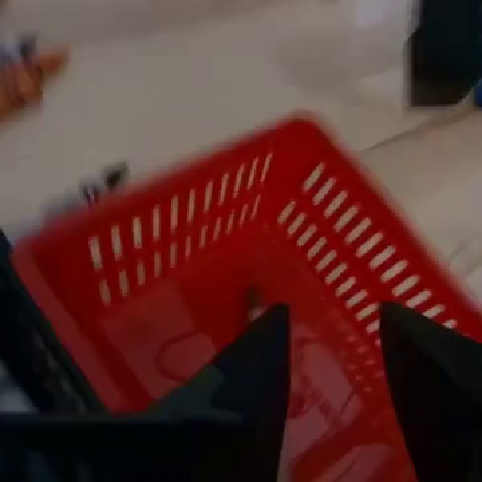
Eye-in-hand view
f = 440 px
To line the gripper up with the red basket at <269, 268>, it needs to move 2.4 cm left.
The gripper's remaining advance to be level with the red basket at <269, 268> is 8.1 cm.
